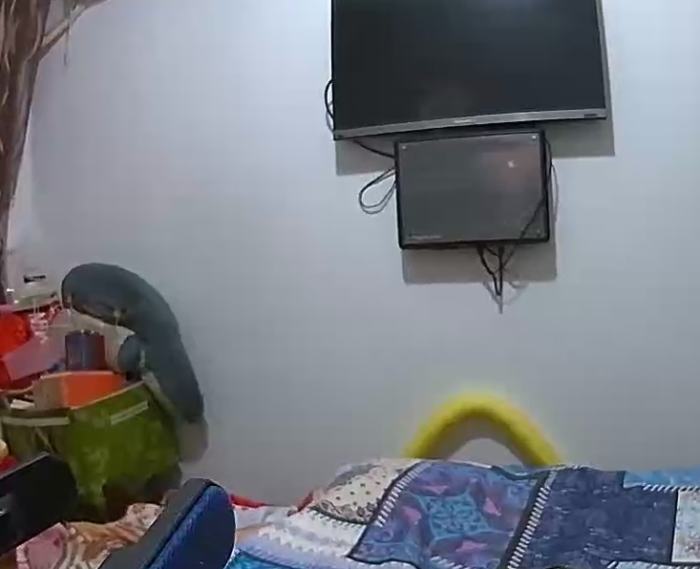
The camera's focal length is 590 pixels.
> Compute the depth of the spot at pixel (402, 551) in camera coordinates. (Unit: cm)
69.4 centimetres
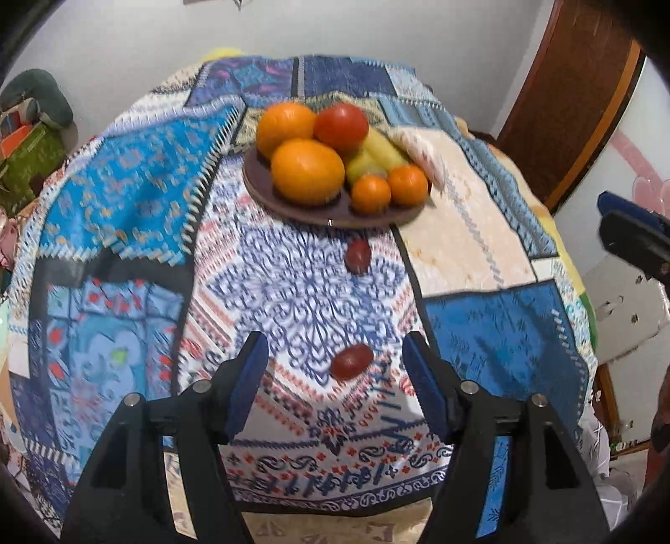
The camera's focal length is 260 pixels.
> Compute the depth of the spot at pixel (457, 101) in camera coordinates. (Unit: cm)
142.5 centimetres
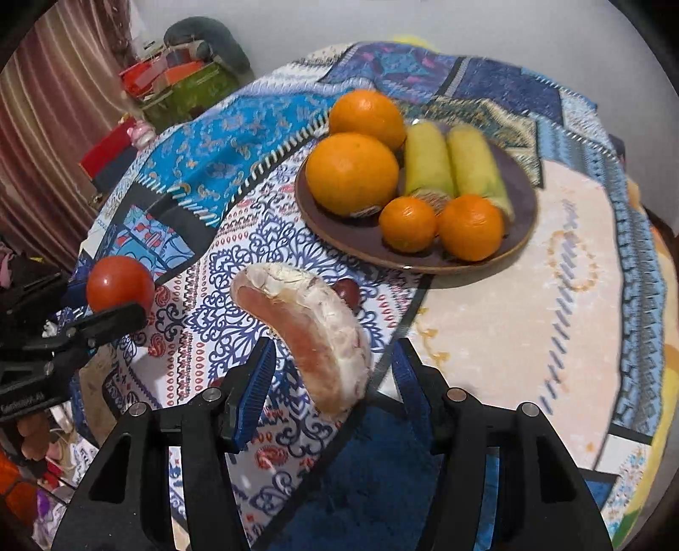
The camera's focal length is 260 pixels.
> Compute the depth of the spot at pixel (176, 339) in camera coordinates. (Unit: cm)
15.7 centimetres
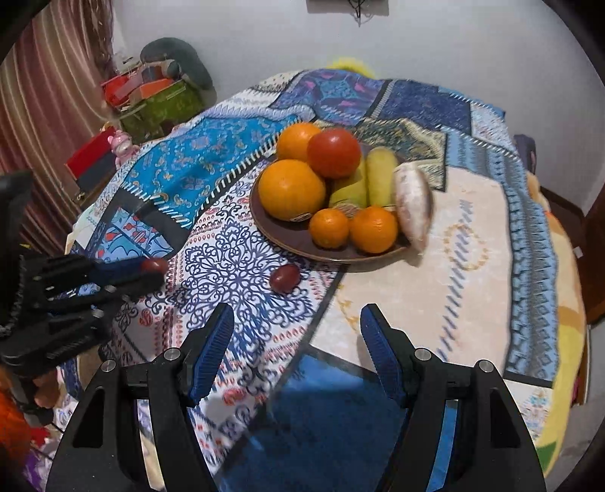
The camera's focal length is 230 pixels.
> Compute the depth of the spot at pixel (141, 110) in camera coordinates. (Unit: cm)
99.2 centimetres
